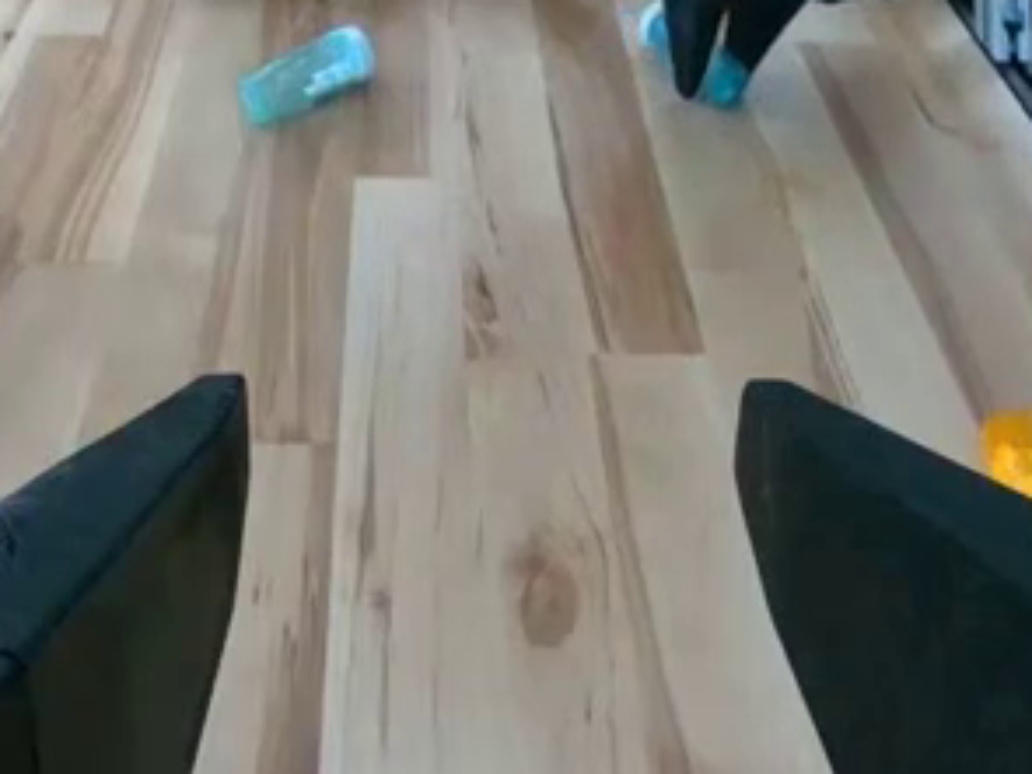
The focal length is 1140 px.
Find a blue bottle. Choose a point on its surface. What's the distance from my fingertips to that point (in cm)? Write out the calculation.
Where the fingertips would meet: pixel (518, 435), depth ≈ 11.0 cm
Blue bottle: pixel (323, 68), depth ≈ 51.9 cm
Forward = object depth − fingertip depth = 51.9 − 11.0 = 40.9 cm
Right of the fingertips ≈ -5.1 cm
Down from the fingertips ≈ -9.6 cm
Total distance = √(forward² + right² + down²) = √(40.9² + (-5.1)² + (-9.6)²) = 42.3 cm
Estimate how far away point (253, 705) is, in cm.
31.1
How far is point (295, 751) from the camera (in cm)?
30.2
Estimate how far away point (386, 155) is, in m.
0.499
